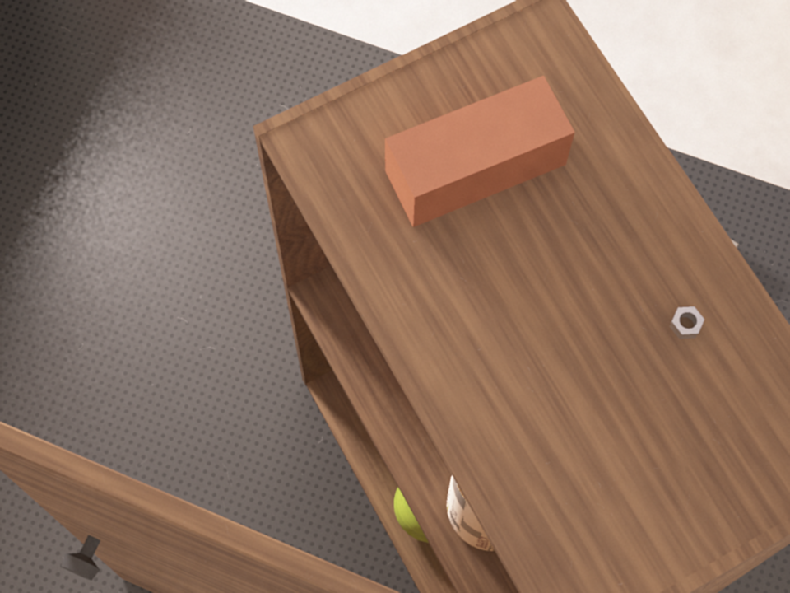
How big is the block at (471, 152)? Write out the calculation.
Physical size ~ 10.6 cm
Edge pixels: (393, 185), (564, 115)
Size in pixels = sqrt((564 - 393)**2 + (185 - 115)**2) = 185 px
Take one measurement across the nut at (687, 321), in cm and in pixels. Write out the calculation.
Physical size ~ 2.1 cm
Edge pixels: (679, 339), (694, 306)
Size in pixels = sqrt((694 - 679)**2 + (339 - 306)**2) = 36 px
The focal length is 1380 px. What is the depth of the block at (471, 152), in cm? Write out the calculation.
Depth = focal length * physical size / size in pixels = 1380 * 10.6 / 185 = 79.1 cm
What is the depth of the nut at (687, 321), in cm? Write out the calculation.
Depth = focal length * physical size / size in pixels = 1380 * 2.1 / 36 = 80.5 cm
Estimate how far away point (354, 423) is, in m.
1.30
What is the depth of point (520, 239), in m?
0.81
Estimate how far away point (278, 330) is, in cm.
133.6
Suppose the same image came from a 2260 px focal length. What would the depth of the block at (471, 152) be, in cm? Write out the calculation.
Depth = focal length * physical size / size in pixels = 2260 * 10.6 / 185 = 129.5 cm
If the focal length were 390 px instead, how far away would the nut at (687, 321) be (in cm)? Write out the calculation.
Depth = focal length * physical size / size in pixels = 390 * 2.1 / 36 = 22.8 cm
